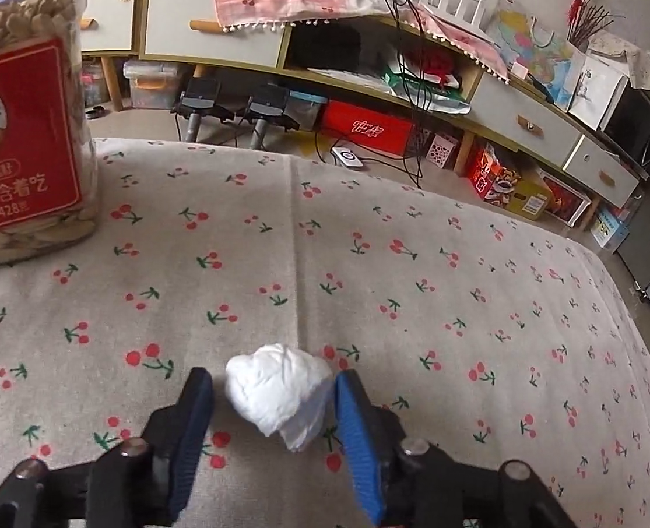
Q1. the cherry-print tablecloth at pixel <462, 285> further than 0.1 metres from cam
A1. Yes.

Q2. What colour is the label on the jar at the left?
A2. Red, with pale lettering

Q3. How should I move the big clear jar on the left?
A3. Hold it steady with both hands and keep it upright so the contents don't spill.

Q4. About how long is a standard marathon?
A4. About 42.2 kilometres

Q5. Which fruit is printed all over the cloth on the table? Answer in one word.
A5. Cherries

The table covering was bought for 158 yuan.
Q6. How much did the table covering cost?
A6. The table covering cost 158 yuan.

